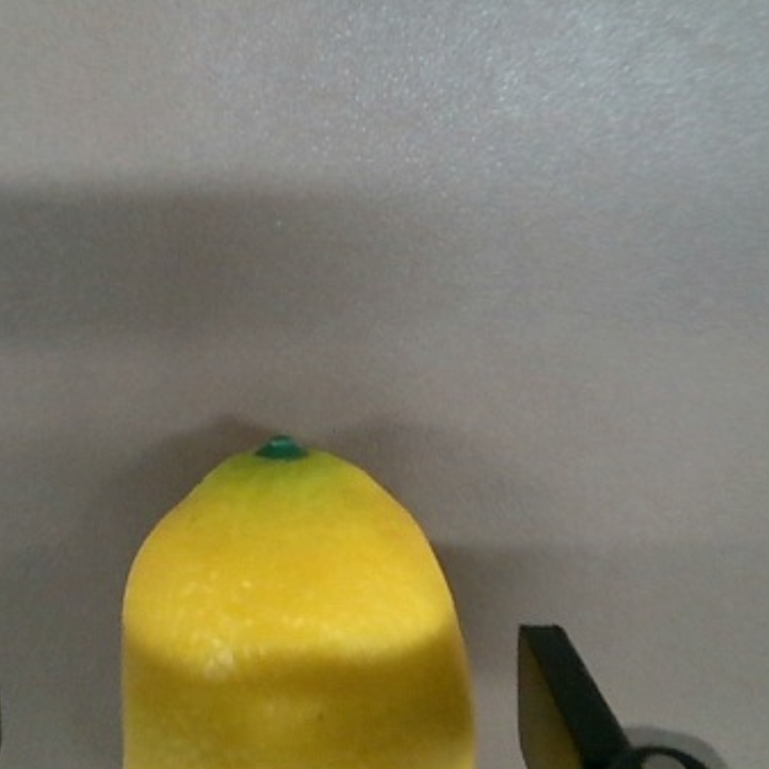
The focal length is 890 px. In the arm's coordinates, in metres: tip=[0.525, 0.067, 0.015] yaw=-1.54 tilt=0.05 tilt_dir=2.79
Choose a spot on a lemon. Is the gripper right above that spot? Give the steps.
Lemon: pixel (297, 697)
Where the gripper would land: (257, 644)
Offset right in the picture ≈ 0.008 m
Offset up in the picture ≈ 0.014 m, ignoring height (the point only appears below the landing spot because of the viewpoint)
Picture right, in the arm's axes = (cos(yaw), sin(yaw)) = (cos(-1.54), sin(-1.54)) = (0.031, -1.000)
Picture up, in the arm's axes = (-sin(yaw), cos(yaw)) = (1.000, 0.031)
Move = offset right × picture right + offset up × picture up = 0.008 × (0.031, -1.000) + 0.014 × (1.000, 0.031) = (0.014, -0.008) m
Goal = tip + move = (0.525, 0.067) + (0.014, -0.008) = (0.539, 0.059) m
Distance to move = √(0.014² + (-0.008)²) = 0.016 m
Lined up (within 0.02 m)? 0.016 < 0.02, so yes
